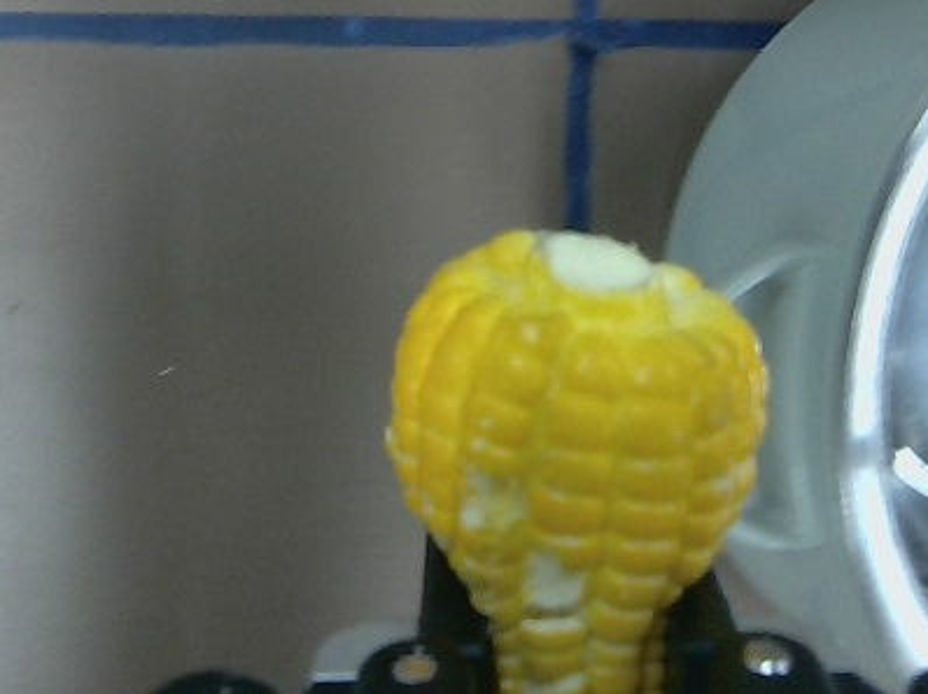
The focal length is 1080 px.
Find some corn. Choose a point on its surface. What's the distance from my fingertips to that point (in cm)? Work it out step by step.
Where the fingertips would meet: at (556, 575), depth ≈ 16.0 cm
Corn: at (572, 438), depth ≈ 12.4 cm
Ahead = object depth - fingertip depth = 12.4 - 16.0 = -3.6 cm
Right of the fingertips ≈ -0.1 cm
Down from the fingertips ≈ -2.9 cm
Distance = √(ahead² + right² + down²) = √((-3.6)² + (-0.1)² + (-2.9)²) = 4.6 cm
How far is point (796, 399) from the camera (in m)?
0.26
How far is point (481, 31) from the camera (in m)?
0.36
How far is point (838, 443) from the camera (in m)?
0.25
